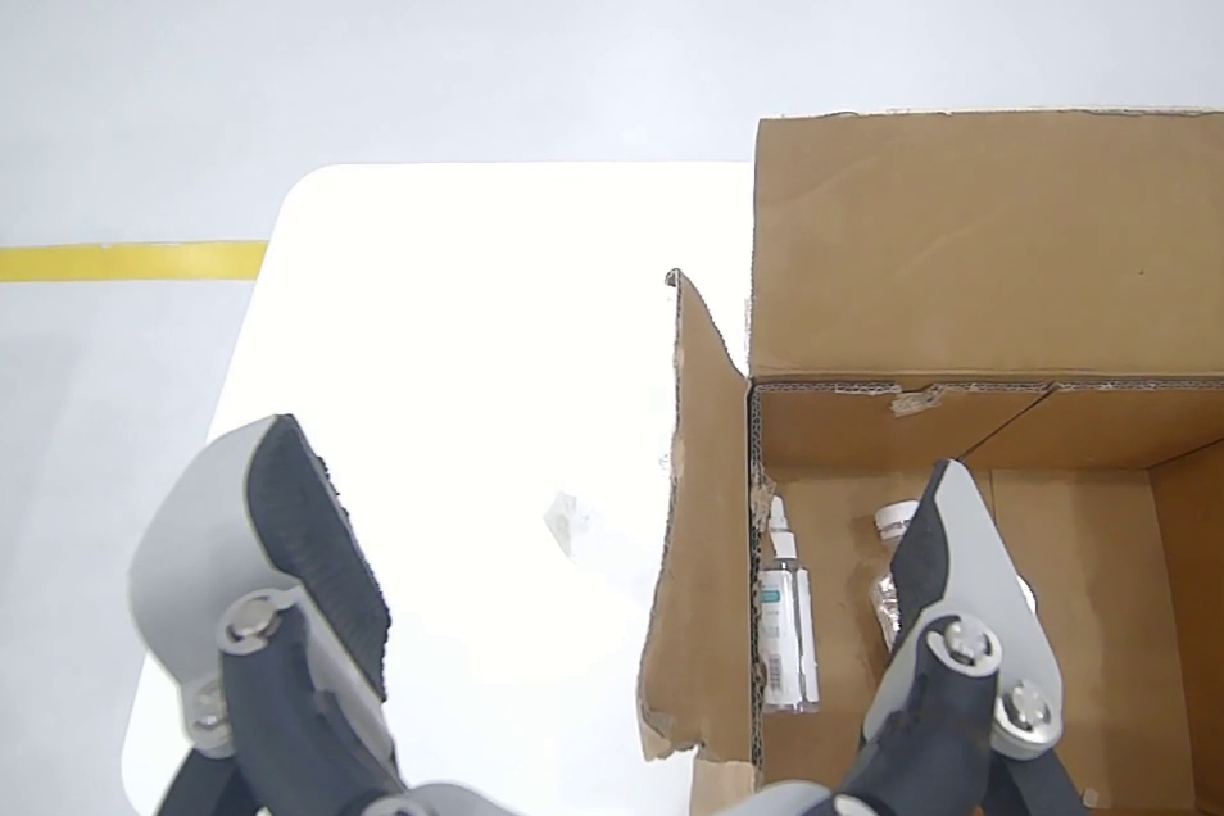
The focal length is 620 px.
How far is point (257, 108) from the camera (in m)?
1.471
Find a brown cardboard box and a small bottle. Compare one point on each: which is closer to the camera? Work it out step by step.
Brown cardboard box: pixel (1134, 318), depth ≈ 28.0 cm
Small bottle: pixel (785, 592), depth ≈ 40.0 cm
Compare the depths: 28.0 < 40.0
Closer: brown cardboard box
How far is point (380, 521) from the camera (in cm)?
48.8
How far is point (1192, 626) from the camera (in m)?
0.379
